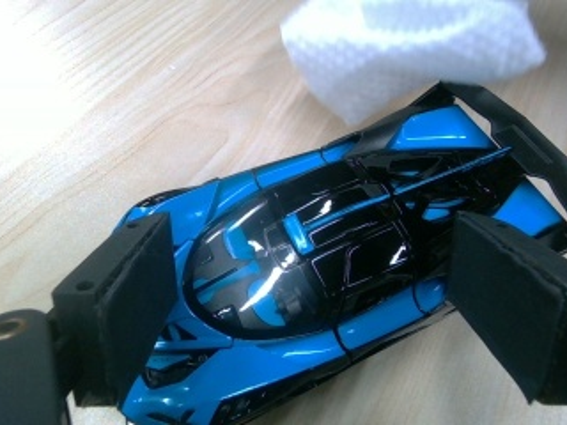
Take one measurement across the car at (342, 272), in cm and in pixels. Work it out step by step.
True size ~ 6.3 cm
Edge pixels: (284, 159), (381, 348)
Apparent size = sqrt((381 - 284)**2 + (348 - 159)**2) = 212 px
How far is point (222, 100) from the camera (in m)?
0.171
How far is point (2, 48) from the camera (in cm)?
18.4
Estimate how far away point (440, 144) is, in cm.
12.6
